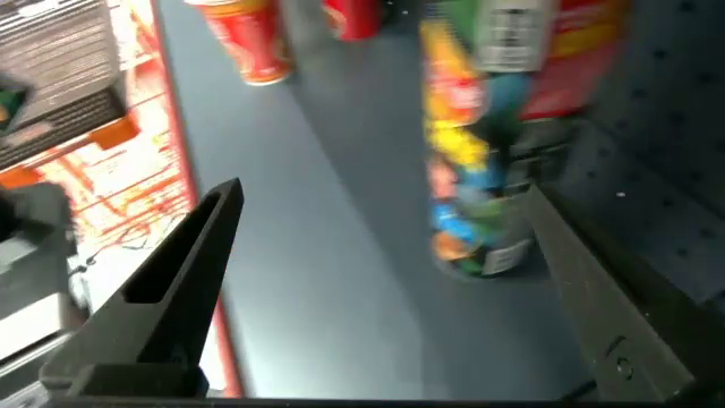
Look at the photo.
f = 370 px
The camera is separated from the can at (477, 170) by eighteen centimetres.
The camera is separated from the surface at (335, 78) by forty-one centimetres.
The camera is separated from the surface at (485, 86) by fifteen centimetres.
The camera is separated from the surface at (49, 319) by forty centimetres.
